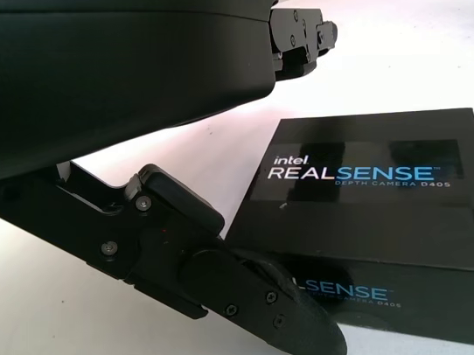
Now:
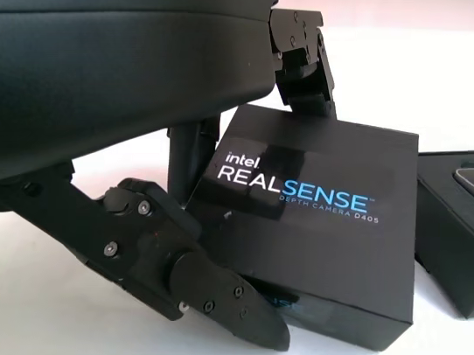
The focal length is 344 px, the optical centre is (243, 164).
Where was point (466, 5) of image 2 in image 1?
out of view
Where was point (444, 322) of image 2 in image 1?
out of view
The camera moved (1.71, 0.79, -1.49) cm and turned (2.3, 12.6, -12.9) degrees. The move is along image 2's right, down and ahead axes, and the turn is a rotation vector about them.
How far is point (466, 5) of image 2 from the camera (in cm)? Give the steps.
Match in image 1: out of view, so can't triangulate
Depth by eye ≈ 41.9 cm
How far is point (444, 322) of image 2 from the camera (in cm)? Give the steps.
Match in image 1: out of view, so can't triangulate
Depth by eye ≈ 16.0 cm
